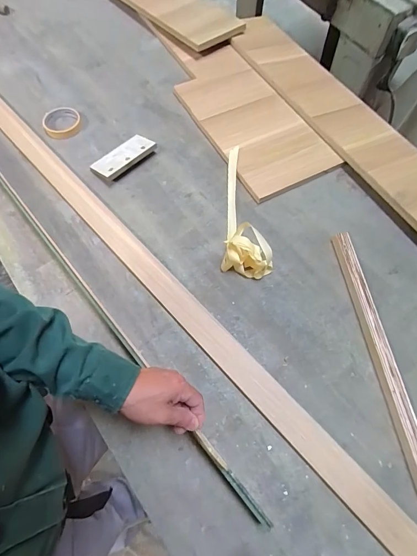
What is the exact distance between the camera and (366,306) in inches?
23.60

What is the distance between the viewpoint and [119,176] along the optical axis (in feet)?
2.461

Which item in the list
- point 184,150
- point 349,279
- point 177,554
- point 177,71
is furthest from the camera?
point 177,71

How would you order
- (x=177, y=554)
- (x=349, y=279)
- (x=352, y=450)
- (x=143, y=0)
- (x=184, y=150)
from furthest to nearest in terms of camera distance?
(x=143, y=0) → (x=184, y=150) → (x=349, y=279) → (x=352, y=450) → (x=177, y=554)

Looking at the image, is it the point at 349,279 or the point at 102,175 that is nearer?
the point at 349,279

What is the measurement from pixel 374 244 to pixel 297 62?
585mm

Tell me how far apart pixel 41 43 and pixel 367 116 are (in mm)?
958

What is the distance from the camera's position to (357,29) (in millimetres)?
1007

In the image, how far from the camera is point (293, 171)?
748mm

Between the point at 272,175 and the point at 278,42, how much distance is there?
0.481 m

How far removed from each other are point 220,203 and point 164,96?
0.382 m

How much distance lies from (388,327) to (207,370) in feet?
1.132

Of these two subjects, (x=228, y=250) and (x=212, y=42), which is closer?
(x=228, y=250)

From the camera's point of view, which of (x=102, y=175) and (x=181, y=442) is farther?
(x=102, y=175)

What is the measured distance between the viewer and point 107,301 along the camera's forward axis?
0.636m

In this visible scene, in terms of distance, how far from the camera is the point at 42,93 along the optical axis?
92.0 cm

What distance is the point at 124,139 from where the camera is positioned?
801mm

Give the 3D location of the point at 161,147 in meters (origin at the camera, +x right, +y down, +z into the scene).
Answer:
(-0.115, -0.317, 0.793)

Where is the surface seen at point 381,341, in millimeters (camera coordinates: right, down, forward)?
(305, 111, 575)

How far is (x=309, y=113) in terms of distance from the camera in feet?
2.662

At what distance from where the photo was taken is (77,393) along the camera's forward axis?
0.385 metres

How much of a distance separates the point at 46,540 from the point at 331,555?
15.56 inches

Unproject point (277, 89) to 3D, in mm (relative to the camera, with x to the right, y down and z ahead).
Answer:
(181, -497, 858)
